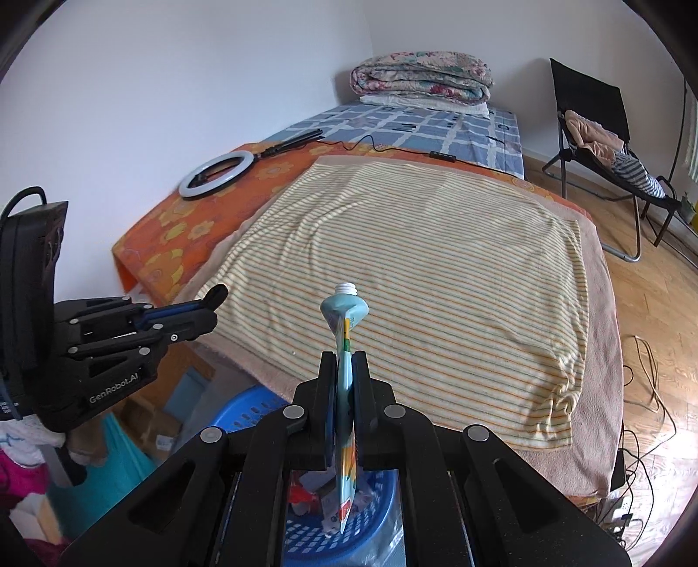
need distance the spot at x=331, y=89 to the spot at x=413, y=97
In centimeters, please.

around 45.6 centimeters

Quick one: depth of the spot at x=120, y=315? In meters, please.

around 0.149 meters

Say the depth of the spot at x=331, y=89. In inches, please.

around 46.8 inches

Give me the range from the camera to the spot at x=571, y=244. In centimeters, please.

around 34.0 centimeters

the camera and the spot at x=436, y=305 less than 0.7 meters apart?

yes

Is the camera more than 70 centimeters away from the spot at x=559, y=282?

no

